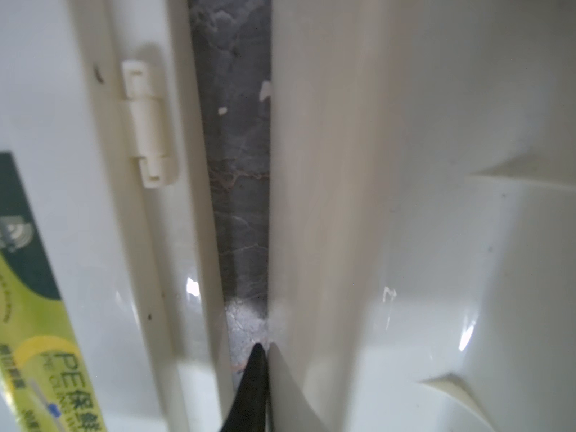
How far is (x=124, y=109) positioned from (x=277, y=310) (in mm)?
81

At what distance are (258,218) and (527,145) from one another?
0.083m

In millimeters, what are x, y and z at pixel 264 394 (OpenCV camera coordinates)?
(-7, 48, 69)

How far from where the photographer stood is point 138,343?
0.067m

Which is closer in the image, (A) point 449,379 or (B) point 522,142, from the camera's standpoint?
(B) point 522,142

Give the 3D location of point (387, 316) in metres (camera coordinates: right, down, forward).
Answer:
(0.037, 0.036, 0.094)

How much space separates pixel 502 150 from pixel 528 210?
0.066 ft

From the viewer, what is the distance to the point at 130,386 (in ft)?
0.234

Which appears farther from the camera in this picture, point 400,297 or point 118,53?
point 400,297

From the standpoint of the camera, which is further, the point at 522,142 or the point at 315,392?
the point at 315,392

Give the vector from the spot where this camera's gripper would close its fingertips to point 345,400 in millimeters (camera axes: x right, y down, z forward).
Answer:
(30, 27, 15)

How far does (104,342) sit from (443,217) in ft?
0.347

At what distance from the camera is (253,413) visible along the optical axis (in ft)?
0.202

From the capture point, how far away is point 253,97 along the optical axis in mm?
79

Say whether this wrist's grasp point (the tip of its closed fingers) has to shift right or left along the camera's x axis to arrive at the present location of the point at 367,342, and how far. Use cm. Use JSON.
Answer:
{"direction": "right", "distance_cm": 3.6}

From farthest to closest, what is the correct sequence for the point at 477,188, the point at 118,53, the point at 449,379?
the point at 449,379 > the point at 477,188 > the point at 118,53

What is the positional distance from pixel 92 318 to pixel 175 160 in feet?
0.151

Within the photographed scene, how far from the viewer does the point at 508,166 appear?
7.2 cm

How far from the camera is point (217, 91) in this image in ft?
0.257

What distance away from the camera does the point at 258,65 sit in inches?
3.01

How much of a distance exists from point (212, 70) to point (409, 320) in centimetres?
10.7

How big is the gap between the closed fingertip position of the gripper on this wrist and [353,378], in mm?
37

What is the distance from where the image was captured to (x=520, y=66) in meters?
0.065

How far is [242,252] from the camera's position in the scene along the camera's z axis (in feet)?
0.315

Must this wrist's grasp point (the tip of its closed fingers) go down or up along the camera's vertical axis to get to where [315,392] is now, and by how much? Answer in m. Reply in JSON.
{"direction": "down", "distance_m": 0.024}

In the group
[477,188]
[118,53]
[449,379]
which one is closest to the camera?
[118,53]

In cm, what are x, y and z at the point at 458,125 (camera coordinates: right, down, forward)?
(4.7, -2.3, 7.0)
